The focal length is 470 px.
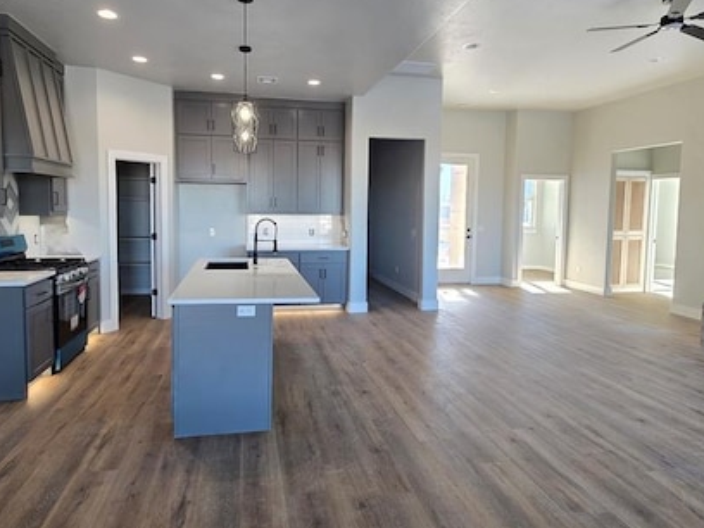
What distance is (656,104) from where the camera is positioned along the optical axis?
7.01 metres

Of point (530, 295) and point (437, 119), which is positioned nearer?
point (437, 119)

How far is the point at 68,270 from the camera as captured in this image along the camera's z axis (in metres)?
4.17

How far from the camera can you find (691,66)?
19.2 ft

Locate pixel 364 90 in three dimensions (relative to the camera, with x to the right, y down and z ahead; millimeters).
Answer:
(153, -2213, 5906)

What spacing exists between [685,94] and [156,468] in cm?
769

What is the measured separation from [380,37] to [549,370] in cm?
330

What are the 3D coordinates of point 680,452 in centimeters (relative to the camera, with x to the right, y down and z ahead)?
(196, 112, 297)

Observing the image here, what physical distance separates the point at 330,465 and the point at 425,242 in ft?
14.0

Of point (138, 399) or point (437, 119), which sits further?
point (437, 119)

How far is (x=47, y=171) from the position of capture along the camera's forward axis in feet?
13.7

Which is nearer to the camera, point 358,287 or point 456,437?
point 456,437

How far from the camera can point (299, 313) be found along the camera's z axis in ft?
21.1

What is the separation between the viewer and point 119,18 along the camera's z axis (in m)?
3.57

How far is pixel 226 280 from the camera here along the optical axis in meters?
3.44

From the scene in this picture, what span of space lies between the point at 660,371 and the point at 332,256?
3.80 meters

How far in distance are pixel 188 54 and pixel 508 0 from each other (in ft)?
9.63

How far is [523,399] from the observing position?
3.74 meters

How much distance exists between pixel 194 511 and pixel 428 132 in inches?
211

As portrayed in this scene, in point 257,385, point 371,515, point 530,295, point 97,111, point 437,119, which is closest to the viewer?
point 371,515

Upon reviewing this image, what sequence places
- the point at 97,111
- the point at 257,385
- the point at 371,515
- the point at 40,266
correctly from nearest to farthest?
the point at 371,515
the point at 257,385
the point at 40,266
the point at 97,111

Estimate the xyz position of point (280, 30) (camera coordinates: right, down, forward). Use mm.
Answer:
(-597, -1935, 3791)

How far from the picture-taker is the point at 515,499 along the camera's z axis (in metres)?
2.49
